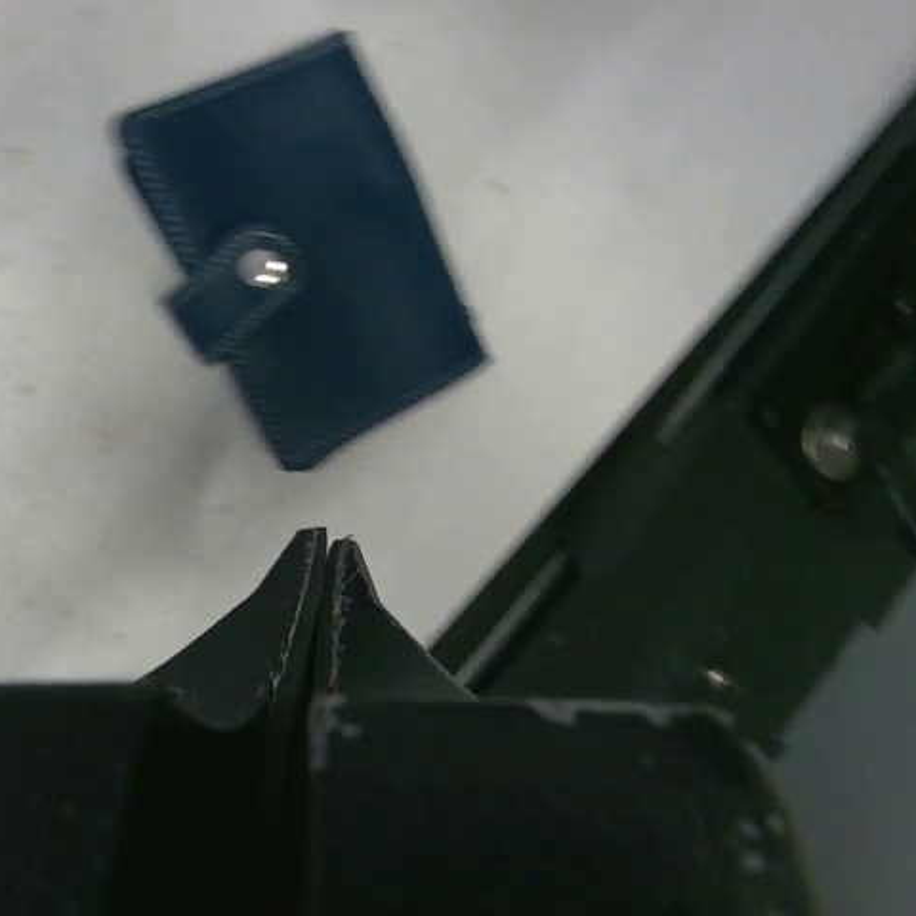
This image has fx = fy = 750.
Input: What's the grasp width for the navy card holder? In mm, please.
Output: About 79 mm.
